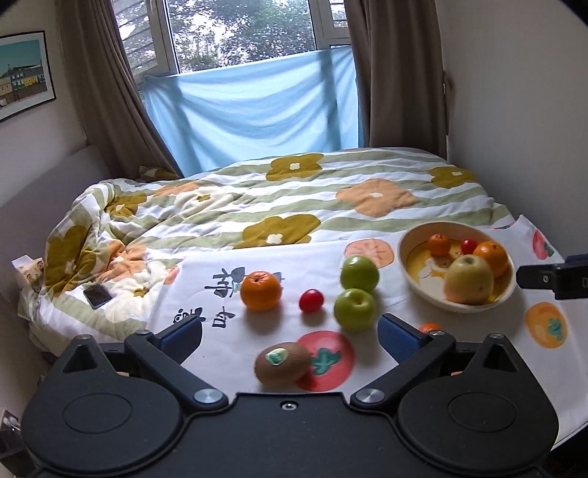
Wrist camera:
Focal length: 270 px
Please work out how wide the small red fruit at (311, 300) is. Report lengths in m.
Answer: ~0.034 metres
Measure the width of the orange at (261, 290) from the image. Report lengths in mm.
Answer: ~58 millimetres
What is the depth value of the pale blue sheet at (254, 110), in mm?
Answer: ~1484 millimetres
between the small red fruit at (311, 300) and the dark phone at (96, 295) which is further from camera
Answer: The dark phone
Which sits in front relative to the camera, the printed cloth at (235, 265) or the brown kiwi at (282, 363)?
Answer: The brown kiwi
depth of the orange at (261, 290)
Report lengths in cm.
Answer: ~36.2 centimetres
